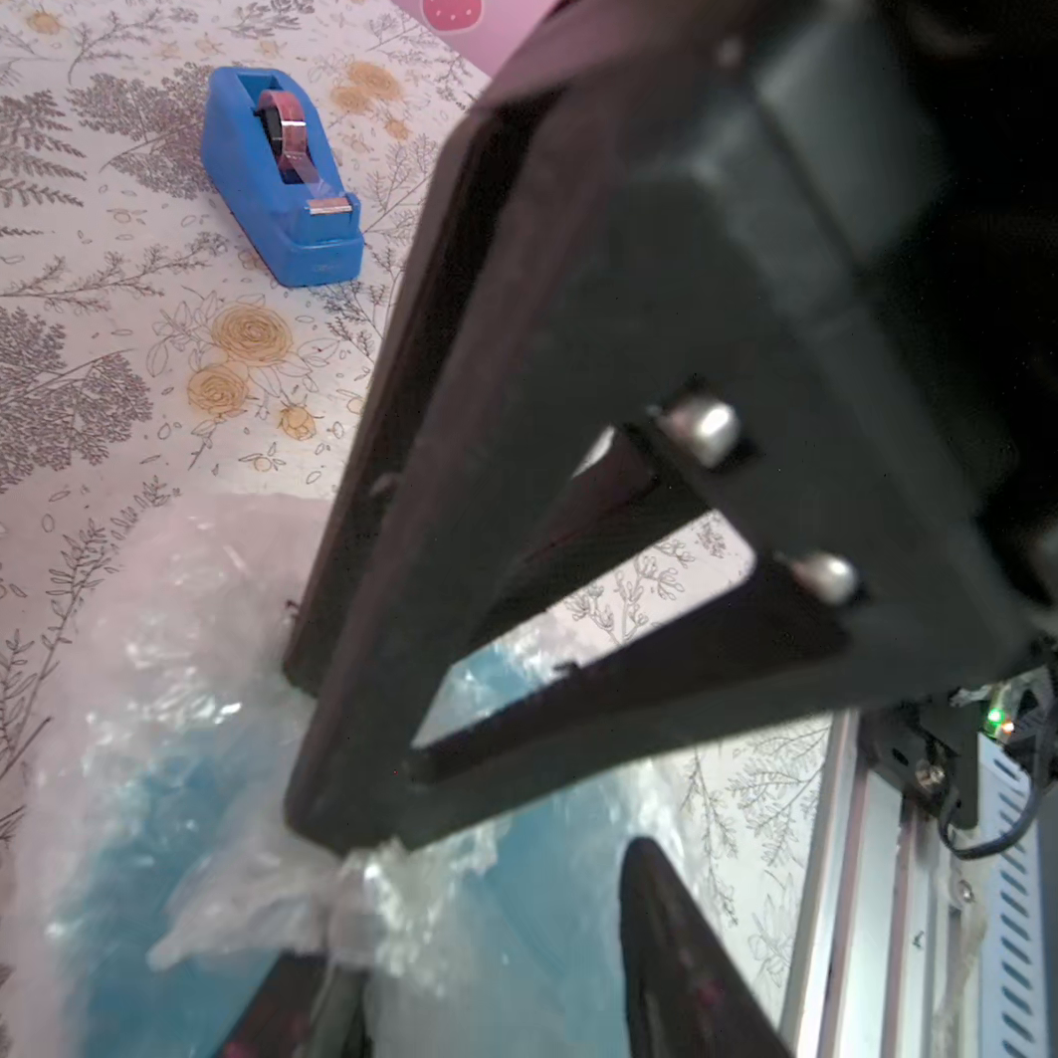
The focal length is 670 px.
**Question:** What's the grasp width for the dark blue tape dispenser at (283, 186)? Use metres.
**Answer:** 0.065

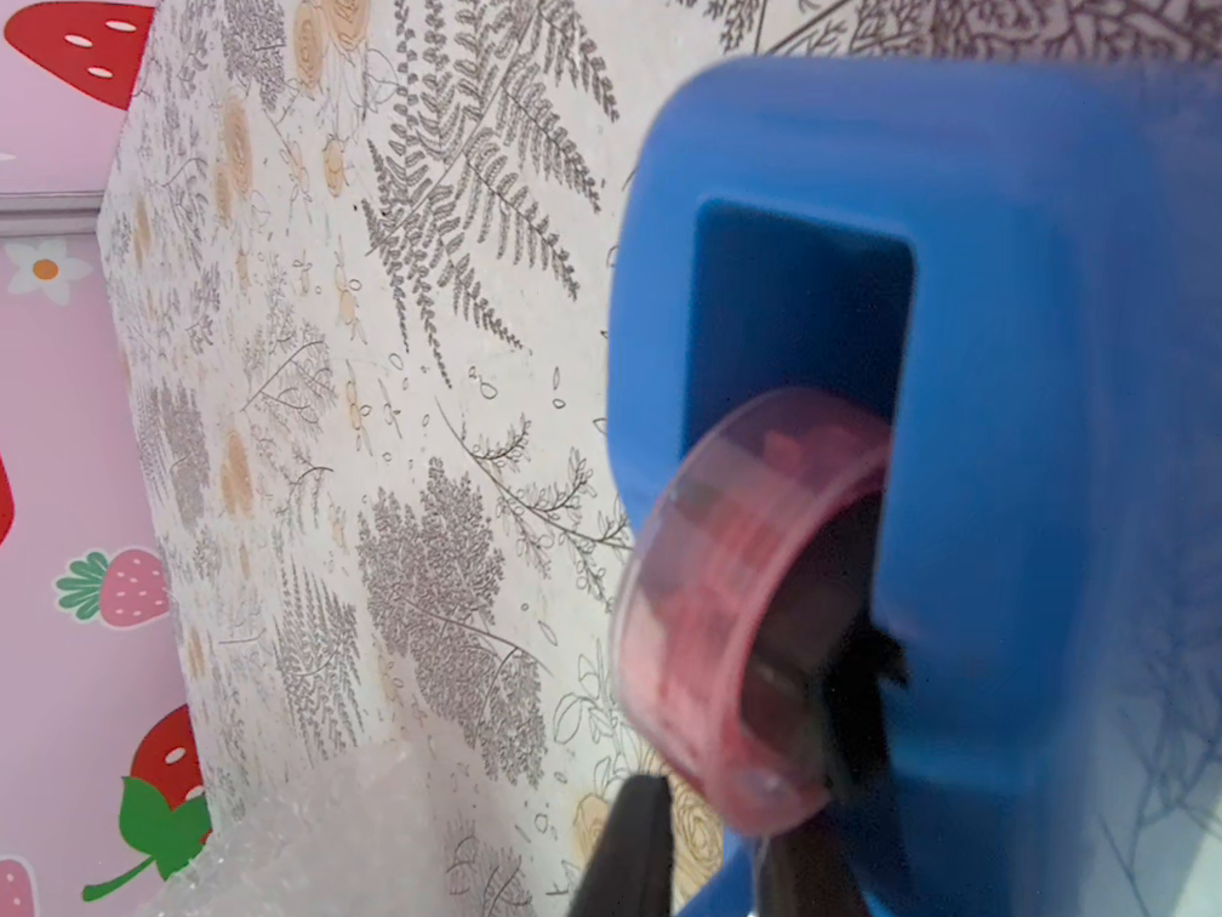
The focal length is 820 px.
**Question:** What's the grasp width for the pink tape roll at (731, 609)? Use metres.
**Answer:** 0.021

